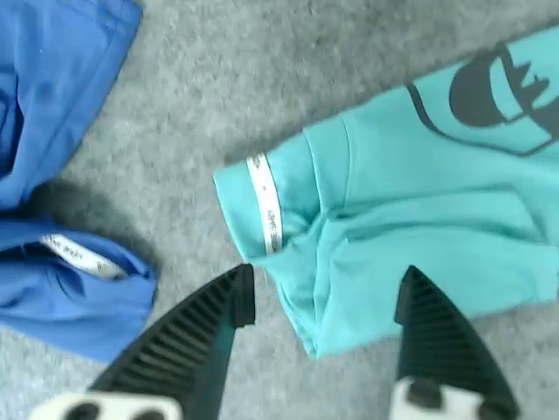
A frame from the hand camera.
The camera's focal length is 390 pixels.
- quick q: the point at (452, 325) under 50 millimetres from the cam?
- No
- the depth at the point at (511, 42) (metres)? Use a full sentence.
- Measured from the camera, the point at (511, 42) is 0.194 metres away.
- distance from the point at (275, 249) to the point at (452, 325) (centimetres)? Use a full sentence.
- Measured point to point, the point at (275, 249) and the point at (452, 325) are 11.3 centimetres apart.
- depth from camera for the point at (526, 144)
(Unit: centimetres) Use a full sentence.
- Seen from the camera, the point at (526, 144) lies at a depth of 20.7 centimetres.
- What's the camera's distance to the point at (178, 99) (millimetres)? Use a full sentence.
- In camera coordinates, the point at (178, 99) has a depth of 212 millimetres.
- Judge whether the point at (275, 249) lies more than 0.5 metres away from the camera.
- No
